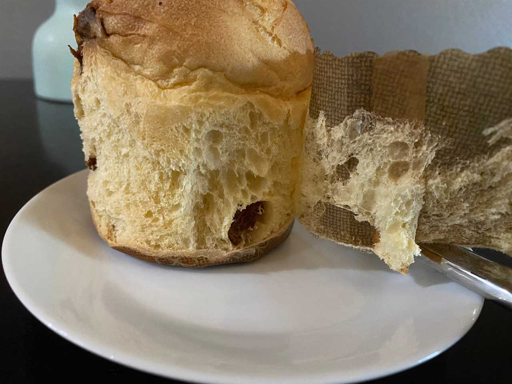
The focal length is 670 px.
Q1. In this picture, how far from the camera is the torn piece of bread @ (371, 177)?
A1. Its depth is about 9.2in.

